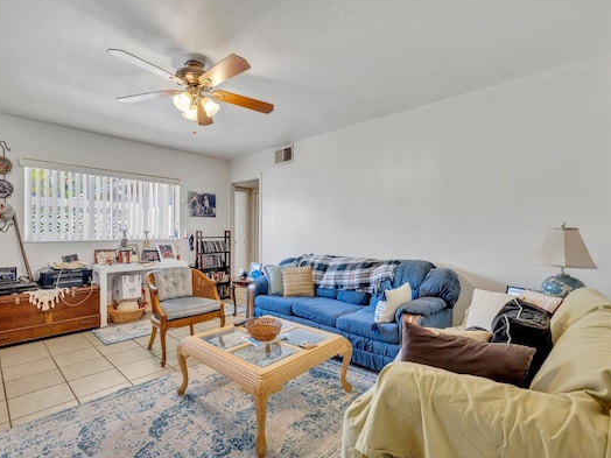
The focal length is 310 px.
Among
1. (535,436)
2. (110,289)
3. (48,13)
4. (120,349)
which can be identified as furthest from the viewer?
(110,289)

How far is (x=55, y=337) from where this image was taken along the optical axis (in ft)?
11.1

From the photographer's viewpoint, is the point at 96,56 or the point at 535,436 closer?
the point at 535,436

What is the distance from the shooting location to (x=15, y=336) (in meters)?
3.10

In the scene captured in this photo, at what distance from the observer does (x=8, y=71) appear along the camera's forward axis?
2.46 m

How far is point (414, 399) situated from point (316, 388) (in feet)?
5.47

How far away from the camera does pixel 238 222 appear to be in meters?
6.66

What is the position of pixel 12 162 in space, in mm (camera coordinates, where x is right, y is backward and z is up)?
(-3480, -3466, 787)

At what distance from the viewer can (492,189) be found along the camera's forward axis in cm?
303

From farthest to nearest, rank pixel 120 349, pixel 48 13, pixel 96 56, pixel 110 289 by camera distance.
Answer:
pixel 110 289 > pixel 120 349 > pixel 96 56 > pixel 48 13

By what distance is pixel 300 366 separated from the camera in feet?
6.33

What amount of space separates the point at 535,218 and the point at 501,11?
172 cm

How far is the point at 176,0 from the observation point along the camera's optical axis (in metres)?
1.74

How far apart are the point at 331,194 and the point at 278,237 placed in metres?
1.27

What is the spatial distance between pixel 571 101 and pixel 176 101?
127 inches

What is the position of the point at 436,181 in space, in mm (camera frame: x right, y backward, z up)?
(1387, -3360, 509)

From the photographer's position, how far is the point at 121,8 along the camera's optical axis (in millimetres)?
1788

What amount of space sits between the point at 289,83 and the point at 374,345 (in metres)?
2.43

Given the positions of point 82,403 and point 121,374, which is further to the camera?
point 121,374

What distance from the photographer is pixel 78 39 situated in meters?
2.05

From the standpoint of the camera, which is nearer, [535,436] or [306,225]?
[535,436]

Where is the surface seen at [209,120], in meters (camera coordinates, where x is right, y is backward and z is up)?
(-0.84, -2.61, 0.93)

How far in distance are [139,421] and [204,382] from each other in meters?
0.56
